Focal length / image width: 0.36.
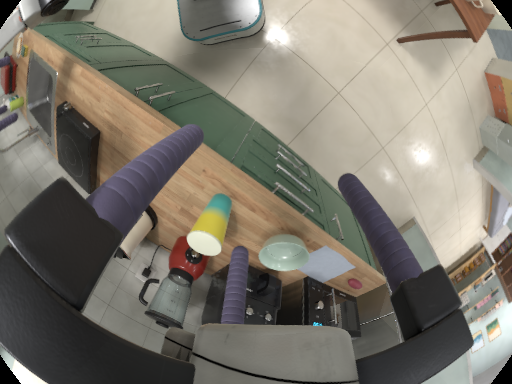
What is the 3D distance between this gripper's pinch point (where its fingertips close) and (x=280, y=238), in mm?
458

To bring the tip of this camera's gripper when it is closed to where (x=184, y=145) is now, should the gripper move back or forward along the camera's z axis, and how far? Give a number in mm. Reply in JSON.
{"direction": "back", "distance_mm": 59}

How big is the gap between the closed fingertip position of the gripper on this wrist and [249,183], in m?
0.394

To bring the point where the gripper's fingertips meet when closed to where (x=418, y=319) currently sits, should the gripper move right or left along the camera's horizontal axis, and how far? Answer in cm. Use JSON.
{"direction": "right", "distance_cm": 5.2}

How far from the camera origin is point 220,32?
2.429 feet

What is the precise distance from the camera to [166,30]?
2.930 feet

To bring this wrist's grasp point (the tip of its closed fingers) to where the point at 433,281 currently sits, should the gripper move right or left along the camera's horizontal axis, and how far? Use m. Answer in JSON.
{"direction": "right", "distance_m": 0.066}

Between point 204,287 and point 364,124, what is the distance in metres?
1.533

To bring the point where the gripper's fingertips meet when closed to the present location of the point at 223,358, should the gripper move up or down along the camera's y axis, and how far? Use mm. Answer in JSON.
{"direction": "down", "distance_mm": 33}

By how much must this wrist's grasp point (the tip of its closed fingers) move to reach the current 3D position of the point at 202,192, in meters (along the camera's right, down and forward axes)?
(-0.176, 0.000, 0.429)

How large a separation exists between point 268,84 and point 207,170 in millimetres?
941

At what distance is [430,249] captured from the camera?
1.199m

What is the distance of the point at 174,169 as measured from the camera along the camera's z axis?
73mm

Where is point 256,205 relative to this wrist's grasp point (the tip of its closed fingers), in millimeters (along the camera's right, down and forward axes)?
(-3, 41, 431)

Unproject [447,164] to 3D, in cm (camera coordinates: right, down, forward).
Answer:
(201.1, -28.9, 114.3)

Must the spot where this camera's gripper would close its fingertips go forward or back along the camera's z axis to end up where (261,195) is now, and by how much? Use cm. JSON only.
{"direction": "forward", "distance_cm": 40.6}

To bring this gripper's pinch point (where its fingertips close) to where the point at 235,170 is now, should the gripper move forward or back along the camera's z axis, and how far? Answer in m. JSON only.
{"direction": "forward", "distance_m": 0.389}

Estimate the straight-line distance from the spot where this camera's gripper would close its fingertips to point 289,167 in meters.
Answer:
0.848

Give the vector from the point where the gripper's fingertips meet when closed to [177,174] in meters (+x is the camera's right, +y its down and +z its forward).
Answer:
(-0.253, -0.057, 0.401)

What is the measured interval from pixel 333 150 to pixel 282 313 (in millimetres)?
1195
